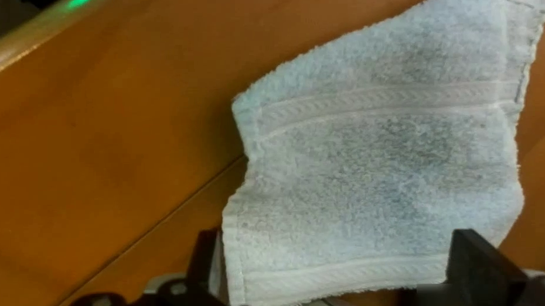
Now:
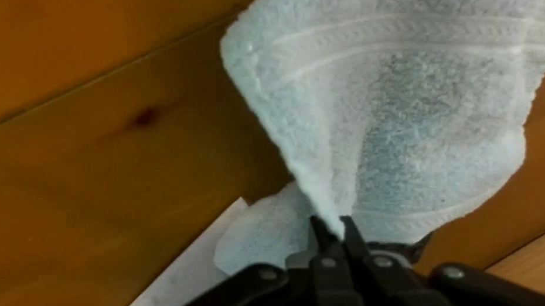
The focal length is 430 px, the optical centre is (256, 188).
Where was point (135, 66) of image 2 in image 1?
[196, 198]
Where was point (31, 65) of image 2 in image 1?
[117, 219]
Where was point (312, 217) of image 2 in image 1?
moved
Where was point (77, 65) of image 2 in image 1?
[152, 209]
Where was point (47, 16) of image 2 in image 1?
[126, 177]
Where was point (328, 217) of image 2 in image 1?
moved
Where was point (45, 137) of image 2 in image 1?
[131, 275]
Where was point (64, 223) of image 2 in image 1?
out of view
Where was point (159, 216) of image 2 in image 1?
out of view
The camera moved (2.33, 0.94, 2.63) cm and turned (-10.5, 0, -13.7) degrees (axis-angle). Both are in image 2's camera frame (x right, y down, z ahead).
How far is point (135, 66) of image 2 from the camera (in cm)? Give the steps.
Match in image 1: (196, 198)
Lens distortion: small
Without the rotation = (196, 198) rotated by (10.5, 0, 13.7) degrees = (204, 105)
Shift in x = 204 - 135 = 69 px
Pixels from centre = 204 - 256 = -52 px
Depth = (focal length · move right - pixels from centre · move ahead) / shift = (430 · 2.33 - (-52) · 2.63) / 69 = (1001.9 - (-136.76)) / 69 = 1138.66 / 69 = 16.5 cm
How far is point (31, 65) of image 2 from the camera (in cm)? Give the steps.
Match in image 1: (117, 219)
Lens distortion: small
Without the rotation = (117, 219) rotated by (10.5, 0, 13.7) degrees = (122, 106)
Shift in x = 122 - 31 = 91 px
Pixels from centre = 122 - 256 = -134 px
Depth = (focal length · move right - pixels from centre · move ahead) / shift = (430 · 2.33 - (-134) · 2.63) / 91 = (1001.9 - (-352.42)) / 91 = 1354.32 / 91 = 14.9 cm
